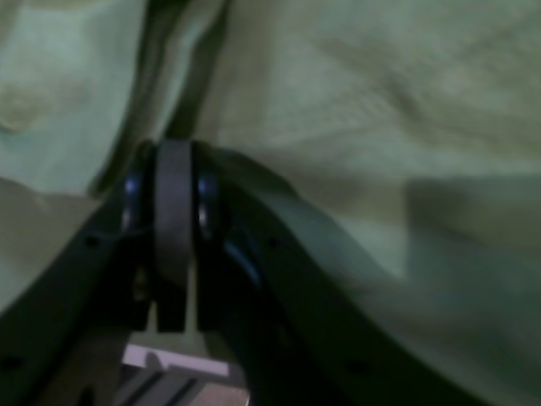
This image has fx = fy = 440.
the t-shirt located at <388, 79> distance from viewpoint ... 4 inches
the spot at pixel <96, 240> ↔ the t-shirt located at <388, 79> distance ... 3 inches
camera-to-spot at pixel <121, 215> distance ... 3 inches
range to the spot at pixel <282, 195> ... 5 inches
